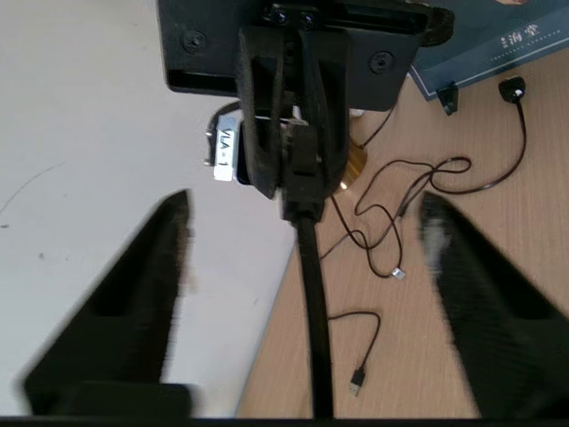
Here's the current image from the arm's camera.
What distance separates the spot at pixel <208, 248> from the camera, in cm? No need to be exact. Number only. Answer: 54
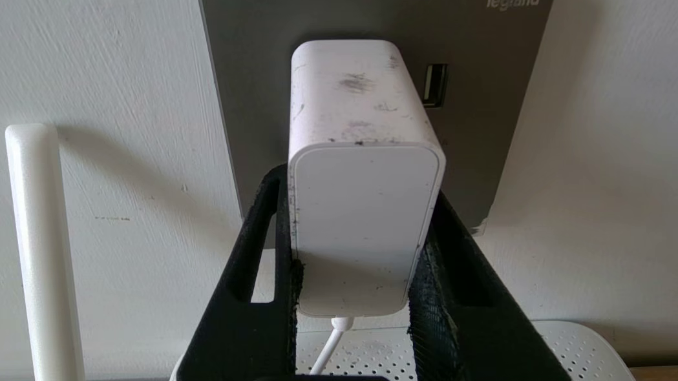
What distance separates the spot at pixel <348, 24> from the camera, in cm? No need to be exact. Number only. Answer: 10
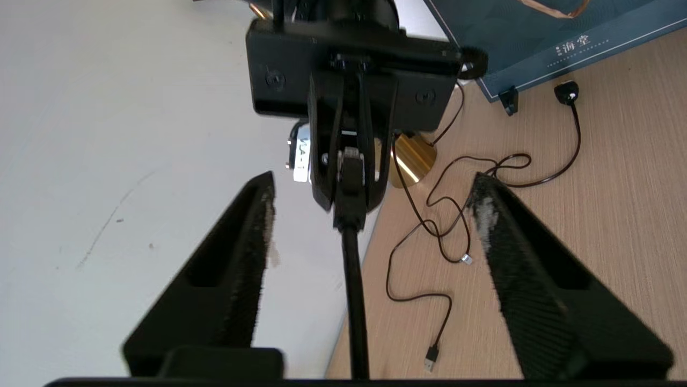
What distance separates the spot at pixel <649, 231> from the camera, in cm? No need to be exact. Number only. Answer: 35
